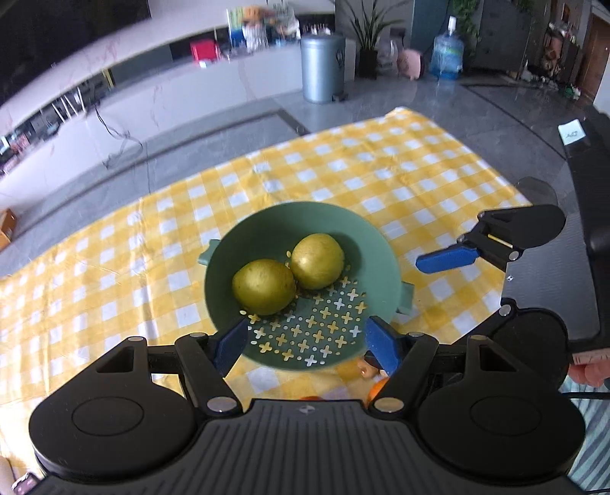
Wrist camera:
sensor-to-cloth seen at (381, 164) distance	479 mm
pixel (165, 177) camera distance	1128 mm
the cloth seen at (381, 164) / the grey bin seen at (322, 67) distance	1151 mm
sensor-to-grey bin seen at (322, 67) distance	1272 mm
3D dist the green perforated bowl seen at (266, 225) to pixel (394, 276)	152 mm
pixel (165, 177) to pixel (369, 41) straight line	1571 mm
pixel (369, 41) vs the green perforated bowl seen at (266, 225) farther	pixel (369, 41)
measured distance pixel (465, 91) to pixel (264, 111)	1578 mm
